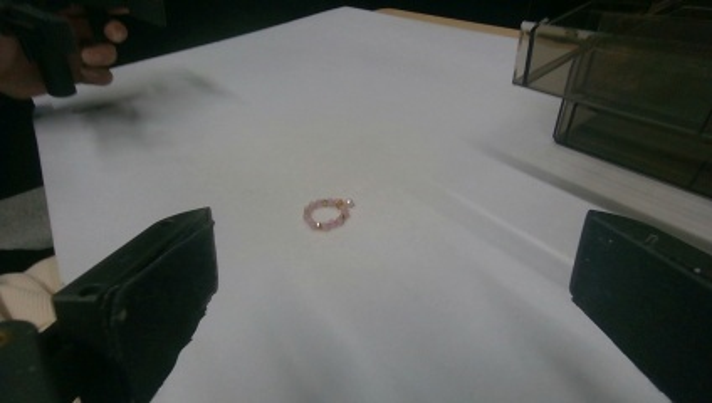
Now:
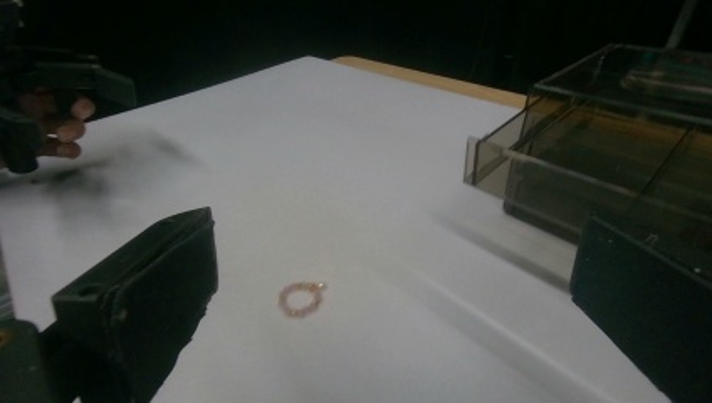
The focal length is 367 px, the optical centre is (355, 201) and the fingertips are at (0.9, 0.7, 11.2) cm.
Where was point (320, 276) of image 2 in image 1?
[348, 194]
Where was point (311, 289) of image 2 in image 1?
[338, 205]
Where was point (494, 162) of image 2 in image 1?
[550, 65]
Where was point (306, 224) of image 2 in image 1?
[336, 148]
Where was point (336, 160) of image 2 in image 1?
[372, 95]
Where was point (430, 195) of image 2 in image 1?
[471, 126]
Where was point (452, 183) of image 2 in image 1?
[496, 115]
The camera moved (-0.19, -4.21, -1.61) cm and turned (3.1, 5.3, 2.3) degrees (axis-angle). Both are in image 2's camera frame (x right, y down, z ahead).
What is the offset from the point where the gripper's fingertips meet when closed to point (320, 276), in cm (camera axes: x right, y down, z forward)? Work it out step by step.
Same point in image 1: (348, 194)
Lens distortion: small
With the camera's turn undone = (348, 194) rotated by (-3.1, -5.3, -2.3) degrees = (314, 215)
Shift in y = 215 − 276 = -61 px
Pixels from centre = 215 − 201 = 14 px
Depth = (focal length × move down − pixels from centre × move ahead) / shift = (367 × (-4.21) − 14 × (-1.61)) / (-61) = (-1545.07 − (-22.54)) / (-61) = -1522.53 / (-61) = 25.0 cm
Right of the camera = (x − centre x) × depth / focal length = (320 − 355) × 25.0 / 367 = -2.4 cm
Down from the camera = (y − centre y) × depth / focal length = (276 − 201) × 25.0 / 367 = 5.1 cm
From the fingertips = (right, down, depth) − fingertips = (-2.4, 5.1, 25.0) − (0.9, 0.7, 11.2) = (-3.3, 4.4, 13.8) cm
Between the fingers? no
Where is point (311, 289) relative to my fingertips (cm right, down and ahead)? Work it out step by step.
Same point in image 1: (338, 205)
Lens distortion: small
With the camera's turn undone = (338, 205) rotated by (-3.1, -5.3, -2.3) degrees = (304, 226)
Shift in y = 226 − 289 = -63 px
Pixels from centre = 226 − 201 = 25 px
Depth = (focal length × move down − pixels from centre × move ahead) / shift = (367 × (-4.21) − 25 × (-1.61)) / (-63) = (-1545.07 − (-40.25)) / (-63) = -1504.82 / (-63) = 23.9 cm
Right of the camera = (x − centre x) × depth / focal length = (311 − 355) × 23.9 / 367 = -2.9 cm
Down from the camera = (y − centre y) × depth / focal length = (289 − 201) × 23.9 / 367 = 5.7 cm
From the fingertips = (right, down, depth) − fingertips = (-2.9, 5.7, 23.9) − (0.9, 0.7, 11.2) = (-3.8, 5.0, 12.7) cm
Between the fingers? no
